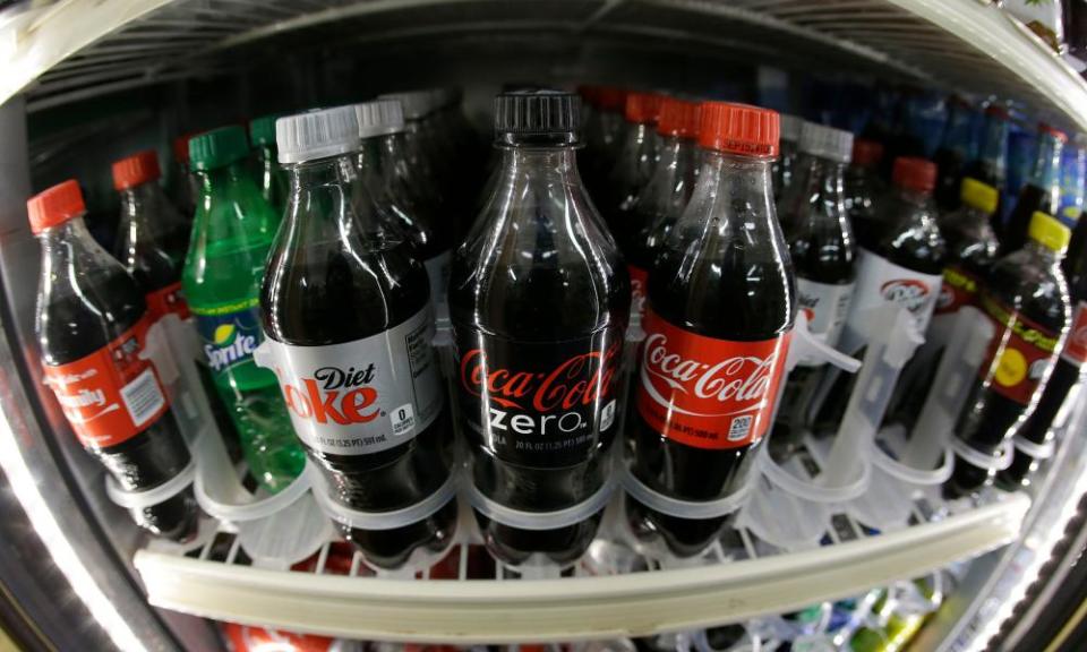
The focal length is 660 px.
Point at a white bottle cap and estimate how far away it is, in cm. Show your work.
Position in the image: (317, 135)
Endpoints: (275, 143), (358, 126)
Size in the image = sqrt((358 - 275)^2 + (143 - 126)^2) = 85 px
Actual size: about 3.2 cm
Depth = focal length * actual size / size in the image = 660 * 3.2 / 85 = 24.8 cm
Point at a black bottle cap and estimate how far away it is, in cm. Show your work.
Position in the image: (537, 117)
Endpoints: (495, 117), (580, 117)
Size in the image = 580 - 495 = 85 px
Actual size: about 3.2 cm
Depth = focal length * actual size / size in the image = 660 * 3.2 / 85 = 24.8 cm
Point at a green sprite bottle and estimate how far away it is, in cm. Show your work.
Position in the image: (236, 300)
Endpoints: (212, 134), (270, 490)
Size in the image = sqrt((270 - 212)^2 + (490 - 134)^2) = 361 px
Actual size: about 18.5 cm
Depth = focal length * actual size / size in the image = 660 * 18.5 / 361 = 33.8 cm
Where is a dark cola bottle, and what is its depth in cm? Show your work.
Position in the image: (538, 335)
Endpoints: (538, 94), (538, 552)
Size in the image = 552 - 94 = 458 px
Actual size: about 19.4 cm
Depth = focal length * actual size / size in the image = 660 * 19.4 / 458 = 28.0 cm
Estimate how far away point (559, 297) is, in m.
0.27
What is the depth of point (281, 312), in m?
0.27
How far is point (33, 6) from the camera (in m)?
0.24
